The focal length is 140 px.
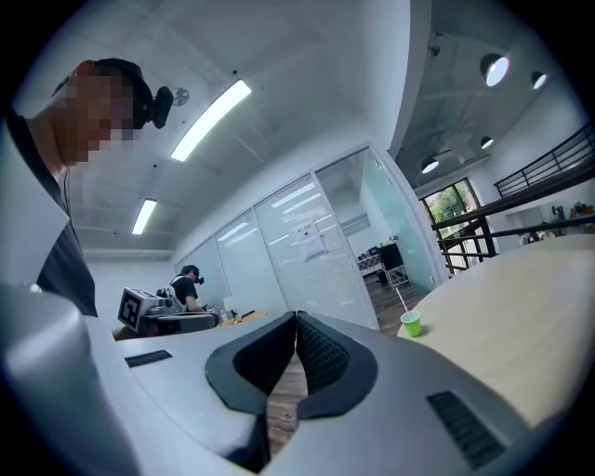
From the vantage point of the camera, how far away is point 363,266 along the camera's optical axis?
3.160 m

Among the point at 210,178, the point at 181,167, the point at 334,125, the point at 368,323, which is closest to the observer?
the point at 368,323

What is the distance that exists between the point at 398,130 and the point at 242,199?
2.522 metres

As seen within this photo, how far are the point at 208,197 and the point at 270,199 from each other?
5.328 feet

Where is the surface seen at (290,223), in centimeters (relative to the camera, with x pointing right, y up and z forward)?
(-10.3, 25.8, 200.0)

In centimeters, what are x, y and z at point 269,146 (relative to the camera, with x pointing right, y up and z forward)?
(-50.7, 169.3, 219.2)

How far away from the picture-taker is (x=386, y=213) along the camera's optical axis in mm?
2222

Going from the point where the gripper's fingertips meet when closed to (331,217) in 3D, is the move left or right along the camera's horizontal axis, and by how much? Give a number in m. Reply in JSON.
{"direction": "right", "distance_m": 0.452}

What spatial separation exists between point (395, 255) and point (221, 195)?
367.2 centimetres

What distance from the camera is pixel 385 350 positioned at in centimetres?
6.1

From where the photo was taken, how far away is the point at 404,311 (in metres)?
1.599

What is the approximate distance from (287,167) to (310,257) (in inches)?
56.12

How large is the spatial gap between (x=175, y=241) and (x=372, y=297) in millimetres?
5178

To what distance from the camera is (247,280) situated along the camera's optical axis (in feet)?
7.236

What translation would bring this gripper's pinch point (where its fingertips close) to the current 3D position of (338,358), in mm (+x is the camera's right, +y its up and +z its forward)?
(30, -13, -42)

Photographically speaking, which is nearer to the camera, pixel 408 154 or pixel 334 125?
pixel 334 125

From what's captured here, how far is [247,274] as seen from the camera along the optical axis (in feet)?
7.257

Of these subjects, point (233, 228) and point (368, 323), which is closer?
point (368, 323)

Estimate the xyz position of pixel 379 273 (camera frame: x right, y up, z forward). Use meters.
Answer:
(2.099, -0.824, 3.252)

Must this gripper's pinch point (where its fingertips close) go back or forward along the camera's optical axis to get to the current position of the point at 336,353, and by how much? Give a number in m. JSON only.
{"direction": "back", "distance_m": 0.040}

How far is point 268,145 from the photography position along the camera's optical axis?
7.213 feet

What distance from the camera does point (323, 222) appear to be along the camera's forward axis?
1838mm

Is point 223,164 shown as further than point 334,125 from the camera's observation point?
Yes

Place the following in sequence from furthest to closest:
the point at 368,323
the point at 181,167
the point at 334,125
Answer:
the point at 181,167 > the point at 334,125 > the point at 368,323

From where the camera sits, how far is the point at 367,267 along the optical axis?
3131mm

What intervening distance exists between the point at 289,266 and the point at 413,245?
1804 mm

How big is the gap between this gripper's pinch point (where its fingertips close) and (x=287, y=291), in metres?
1.976
